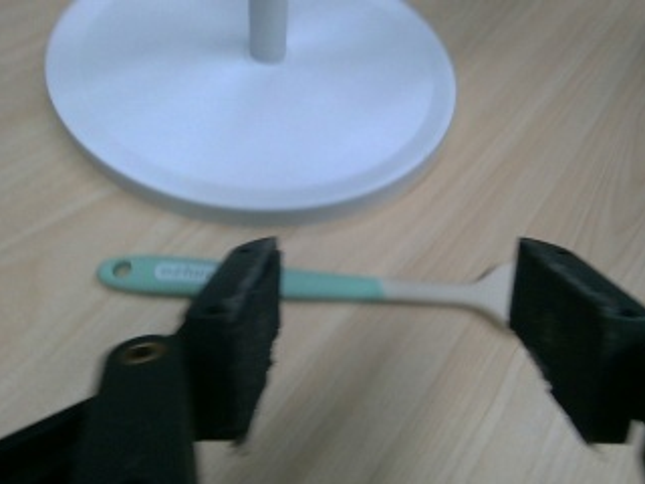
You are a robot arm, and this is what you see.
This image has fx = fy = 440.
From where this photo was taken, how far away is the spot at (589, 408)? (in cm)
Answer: 7.1 cm
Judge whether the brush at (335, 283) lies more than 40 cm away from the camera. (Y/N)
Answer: N
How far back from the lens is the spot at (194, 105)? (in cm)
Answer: 21.3 cm
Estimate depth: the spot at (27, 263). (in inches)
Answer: 6.9 in
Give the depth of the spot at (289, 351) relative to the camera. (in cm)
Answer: 16.5 cm
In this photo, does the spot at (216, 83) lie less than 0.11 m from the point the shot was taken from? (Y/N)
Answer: N
